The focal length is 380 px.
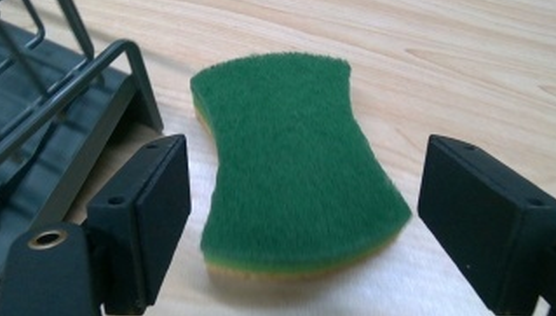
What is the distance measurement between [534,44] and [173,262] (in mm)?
243

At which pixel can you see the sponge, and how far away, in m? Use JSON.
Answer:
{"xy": [298, 170], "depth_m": 0.144}

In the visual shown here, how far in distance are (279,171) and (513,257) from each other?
8.6 centimetres

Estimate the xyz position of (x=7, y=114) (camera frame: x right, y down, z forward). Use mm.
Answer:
(-99, -16, 137)

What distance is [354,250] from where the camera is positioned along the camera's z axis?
0.131 meters

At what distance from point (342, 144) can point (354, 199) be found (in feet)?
0.081

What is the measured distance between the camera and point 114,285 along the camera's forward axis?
7.3 centimetres

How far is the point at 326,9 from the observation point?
0.245 metres

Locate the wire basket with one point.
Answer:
[0, 103]

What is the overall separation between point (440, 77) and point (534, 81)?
54 mm

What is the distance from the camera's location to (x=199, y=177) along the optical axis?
0.175 metres

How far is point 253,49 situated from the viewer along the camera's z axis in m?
0.222

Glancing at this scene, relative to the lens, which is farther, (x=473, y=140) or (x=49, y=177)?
(x=473, y=140)

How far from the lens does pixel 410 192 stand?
175 millimetres

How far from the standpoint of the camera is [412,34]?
0.235 m

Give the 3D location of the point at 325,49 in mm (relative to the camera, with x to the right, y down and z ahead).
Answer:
(28, -65, 225)

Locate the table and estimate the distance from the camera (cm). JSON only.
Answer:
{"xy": [473, 35], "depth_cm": 23.5}

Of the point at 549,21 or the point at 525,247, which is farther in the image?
the point at 549,21

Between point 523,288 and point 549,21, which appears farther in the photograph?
point 549,21

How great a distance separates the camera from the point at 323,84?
17.0cm
